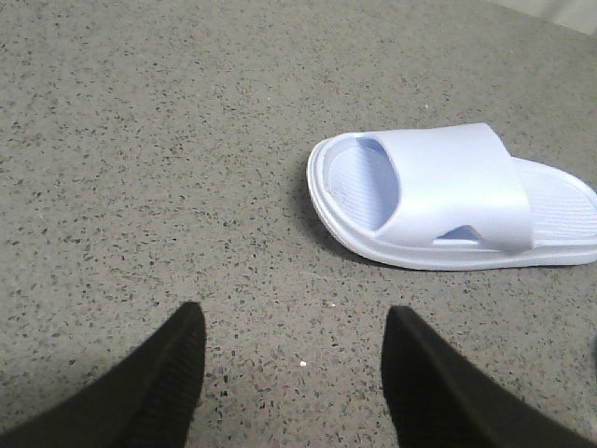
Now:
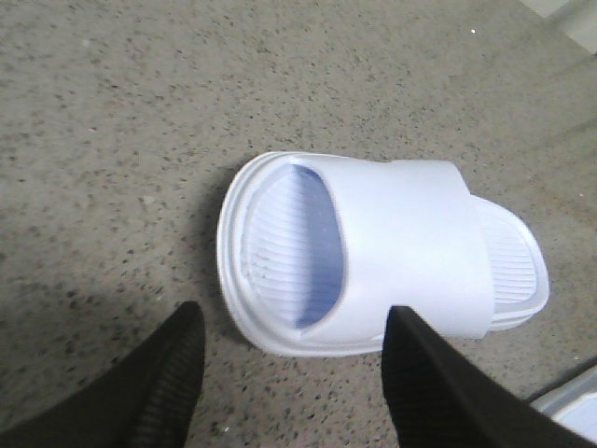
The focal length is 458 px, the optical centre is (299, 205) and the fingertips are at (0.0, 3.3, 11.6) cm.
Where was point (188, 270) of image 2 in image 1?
[293, 210]
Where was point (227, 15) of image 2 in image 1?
[299, 63]
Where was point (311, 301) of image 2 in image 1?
[381, 215]
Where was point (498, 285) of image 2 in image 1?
[560, 225]
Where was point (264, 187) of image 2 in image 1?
[336, 149]
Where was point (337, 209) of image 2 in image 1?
[391, 158]
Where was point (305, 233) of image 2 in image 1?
[372, 181]
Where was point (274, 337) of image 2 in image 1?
[356, 235]
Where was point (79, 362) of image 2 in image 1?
[233, 254]
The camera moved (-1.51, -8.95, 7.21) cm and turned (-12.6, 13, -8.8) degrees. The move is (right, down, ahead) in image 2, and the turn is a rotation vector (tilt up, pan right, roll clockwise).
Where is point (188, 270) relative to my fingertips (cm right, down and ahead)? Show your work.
Same point in image 1: (293, 210)
Lens distortion: small
Without the rotation = (293, 210) rotated by (12.6, -13, 8.8) degrees = (193, 97)
Shift in y = 97 - 270 = -173 px
Pixels from centre = 97 - 205 = -108 px
Depth = (focal length × move down - pixels from centre × move ahead) / shift = (458 × (-8.95) - (-108) × 7.21) / (-173) = (-4099.1 - (-778.68)) / (-173) = -3320.42 / (-173) = 19.2 cm
Right of the camera = (x - centre x) × depth / focal length = (188 - 299) × 19.2 / 458 = -4.7 cm
Down from the camera = (y - centre y) × depth / focal length = (270 - 205) × 19.2 / 458 = 2.7 cm
Offset = (right, down, depth) - fingertips = (-4.7, 2.7, 19.2) - (0.0, 3.3, 11.6) = (-4.7, -0.6, 7.6) cm
Between the fingers? no
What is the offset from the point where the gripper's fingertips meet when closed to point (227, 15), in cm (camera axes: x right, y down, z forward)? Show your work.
Same point in image 1: (299, 63)
Lens distortion: small
Without the rotation = (299, 63) rotated by (12.6, -13, 8.8) degrees = (221, -69)
Shift in y = -69 - 15 = -84 px
Pixels from centre = -69 - 205 = -274 px
Depth = (focal length × move down - pixels from centre × move ahead) / shift = (458 × (-8.95) - (-274) × 7.21) / (-84) = (-4099.1 - (-1975.54)) / (-84) = -2123.56 / (-84) = 25.3 cm
Right of the camera ≈ -3.9 cm
Down from the camera ≈ -10.3 cm
Offset = (right, down, depth) - fingertips = (-3.9, -10.3, 25.3) - (0.0, 3.3, 11.6) = (-3.9, -13.6, 13.7) cm
Between the fingers? no
